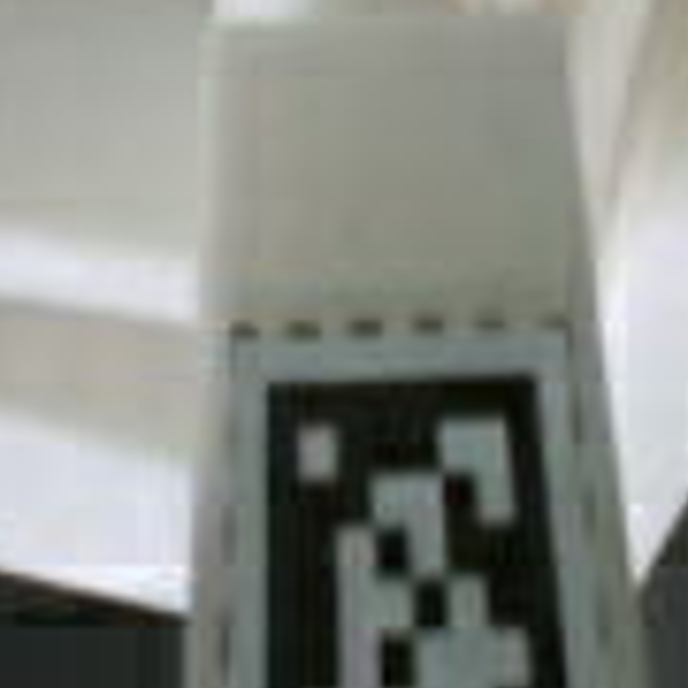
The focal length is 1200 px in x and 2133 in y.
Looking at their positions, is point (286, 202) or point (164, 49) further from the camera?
point (164, 49)

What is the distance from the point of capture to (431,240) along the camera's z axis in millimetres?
83

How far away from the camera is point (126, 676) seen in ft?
0.759

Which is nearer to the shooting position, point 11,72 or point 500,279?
point 500,279

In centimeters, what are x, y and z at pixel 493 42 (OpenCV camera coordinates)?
(1.1, -1.2, 8.8)

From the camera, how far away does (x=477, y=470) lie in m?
0.077

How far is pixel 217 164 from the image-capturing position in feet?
0.276

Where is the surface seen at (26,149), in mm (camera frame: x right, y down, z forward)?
(-37, -13, 139)

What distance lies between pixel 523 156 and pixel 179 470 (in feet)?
0.254

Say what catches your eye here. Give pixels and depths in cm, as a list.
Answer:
- leg (401,523): 7.6 cm

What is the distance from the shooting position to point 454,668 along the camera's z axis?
7.3 cm

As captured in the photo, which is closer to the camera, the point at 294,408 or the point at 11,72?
the point at 294,408

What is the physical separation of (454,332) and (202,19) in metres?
0.075

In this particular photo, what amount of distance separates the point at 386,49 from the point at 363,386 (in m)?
0.016

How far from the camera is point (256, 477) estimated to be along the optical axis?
0.077 m

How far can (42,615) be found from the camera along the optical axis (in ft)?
0.726

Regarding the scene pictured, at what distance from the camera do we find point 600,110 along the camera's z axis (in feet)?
0.411
